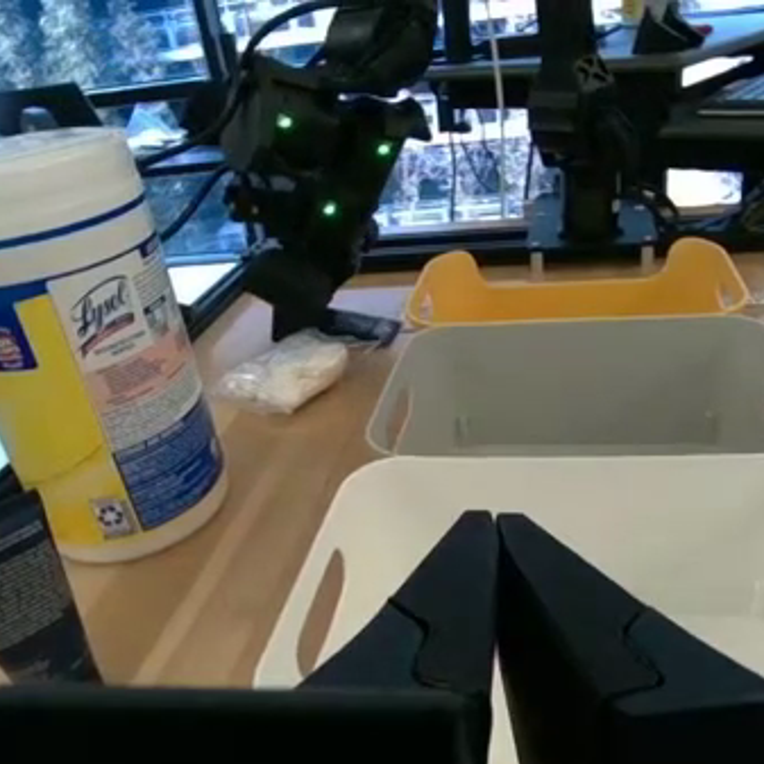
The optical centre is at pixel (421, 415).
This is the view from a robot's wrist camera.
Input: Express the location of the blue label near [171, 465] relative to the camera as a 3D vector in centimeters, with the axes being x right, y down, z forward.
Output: (-13.4, 2.7, 39.4)
